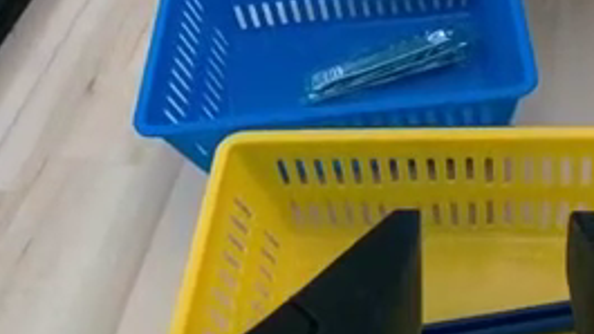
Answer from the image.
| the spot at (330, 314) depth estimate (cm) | 7.4 |
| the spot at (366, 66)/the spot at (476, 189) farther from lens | spot at (366, 66) |
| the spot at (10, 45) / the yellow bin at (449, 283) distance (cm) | 27.6 |
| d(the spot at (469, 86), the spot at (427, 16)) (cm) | 5.1 |
